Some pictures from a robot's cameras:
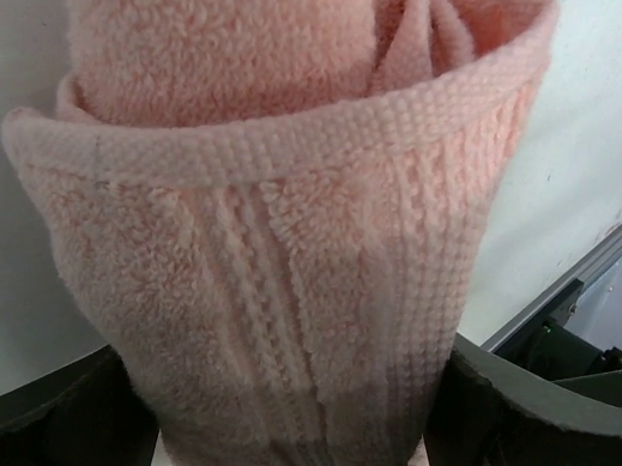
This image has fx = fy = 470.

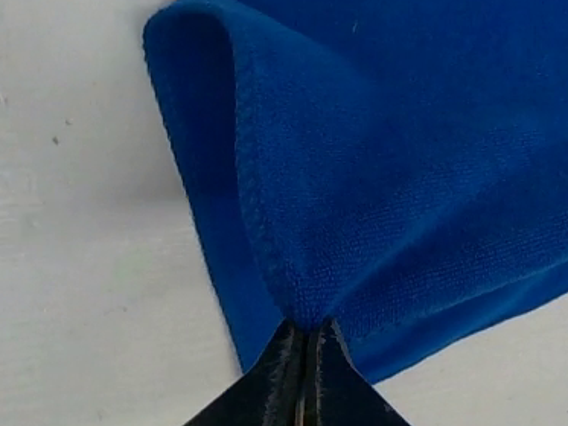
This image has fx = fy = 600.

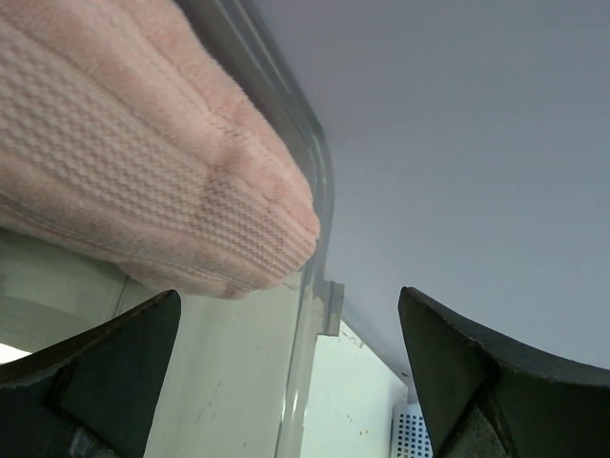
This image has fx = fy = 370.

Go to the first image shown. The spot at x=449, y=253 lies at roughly 78 millimeters from the camera.
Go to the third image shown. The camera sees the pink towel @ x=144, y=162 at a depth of 116 millimeters.
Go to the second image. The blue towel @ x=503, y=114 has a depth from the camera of 198 millimeters.
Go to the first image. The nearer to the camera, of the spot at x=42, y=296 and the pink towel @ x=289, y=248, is the pink towel @ x=289, y=248.
